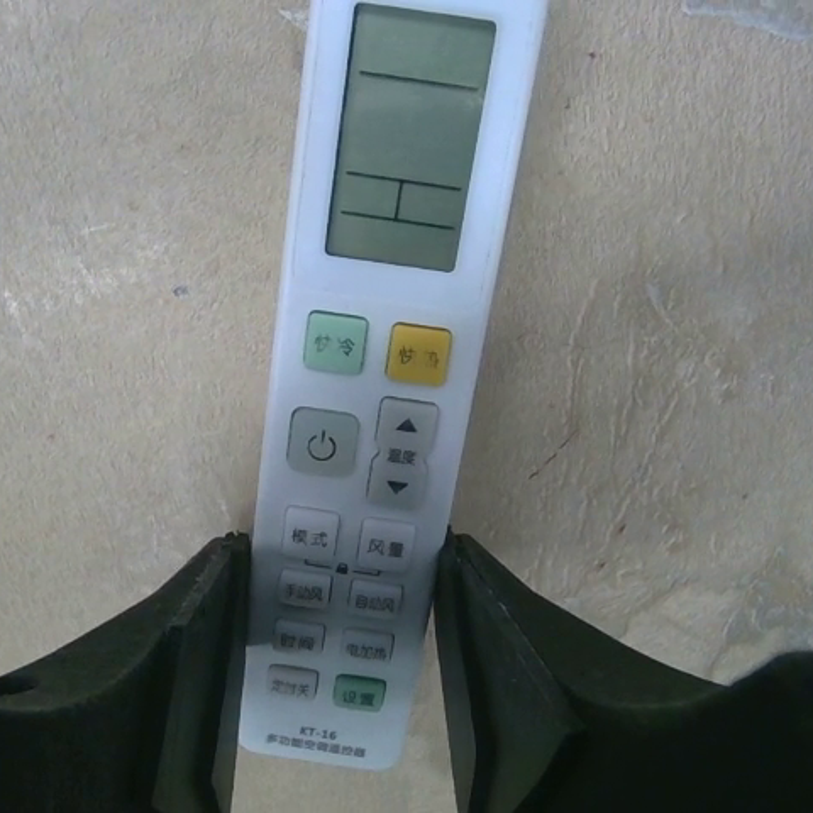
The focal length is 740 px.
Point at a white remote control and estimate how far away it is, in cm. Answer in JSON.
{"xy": [417, 63], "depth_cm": 11.2}
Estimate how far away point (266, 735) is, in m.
0.147
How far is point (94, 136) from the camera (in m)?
0.134
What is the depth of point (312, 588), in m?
0.137
